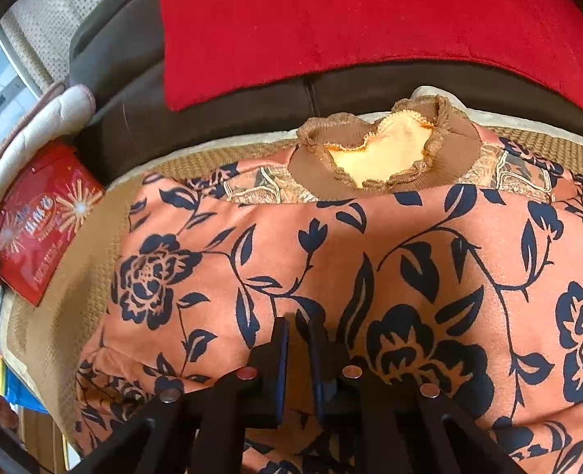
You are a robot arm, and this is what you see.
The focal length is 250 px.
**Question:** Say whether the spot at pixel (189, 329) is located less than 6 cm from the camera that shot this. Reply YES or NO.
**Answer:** NO.

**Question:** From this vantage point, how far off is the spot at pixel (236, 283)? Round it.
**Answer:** 15 cm.

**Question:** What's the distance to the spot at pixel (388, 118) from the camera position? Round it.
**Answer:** 18 cm.

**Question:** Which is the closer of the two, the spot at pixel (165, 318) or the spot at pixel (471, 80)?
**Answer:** The spot at pixel (165, 318).

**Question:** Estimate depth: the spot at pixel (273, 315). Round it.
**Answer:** 14 cm.

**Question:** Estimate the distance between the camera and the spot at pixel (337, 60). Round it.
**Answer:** 26 cm.

